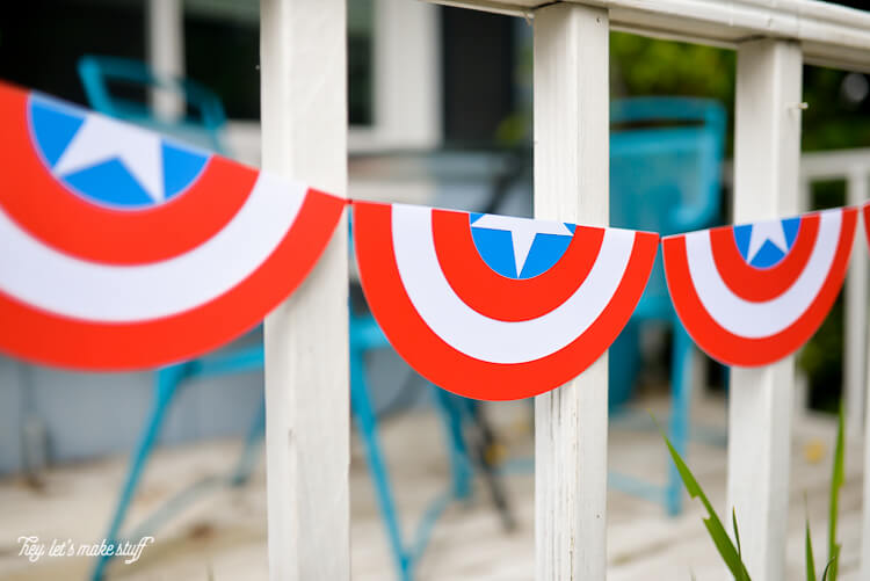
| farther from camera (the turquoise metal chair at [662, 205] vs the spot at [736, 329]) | turquoise metal chair at [662, 205] |
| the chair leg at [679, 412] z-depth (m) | 1.93 |
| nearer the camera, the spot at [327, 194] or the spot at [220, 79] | spot at [327, 194] |
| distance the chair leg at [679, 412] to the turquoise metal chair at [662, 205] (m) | 0.49 |
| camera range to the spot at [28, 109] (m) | 0.77 |
